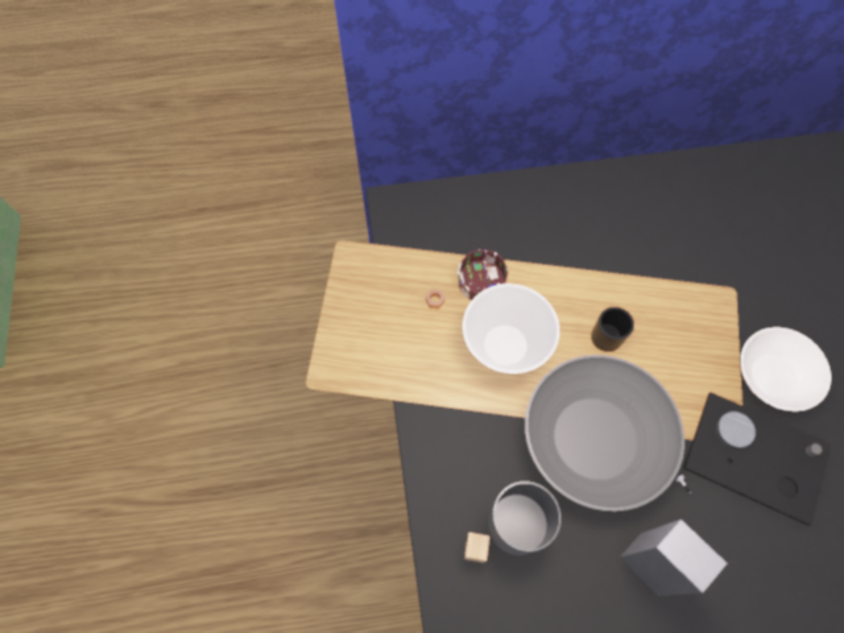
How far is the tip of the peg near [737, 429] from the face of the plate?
~1.2 centimeters
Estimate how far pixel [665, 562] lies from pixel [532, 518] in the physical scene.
~18.9 centimeters
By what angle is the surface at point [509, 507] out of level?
~1 deg
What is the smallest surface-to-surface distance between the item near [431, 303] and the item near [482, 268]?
~2.9 centimeters
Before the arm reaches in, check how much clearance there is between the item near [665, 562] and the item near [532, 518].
~9.6 centimeters
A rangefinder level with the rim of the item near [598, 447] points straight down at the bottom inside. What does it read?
~5.1 centimeters
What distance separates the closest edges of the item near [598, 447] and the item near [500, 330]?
~1.6 centimeters
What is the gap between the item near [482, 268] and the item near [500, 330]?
~2.0 centimeters
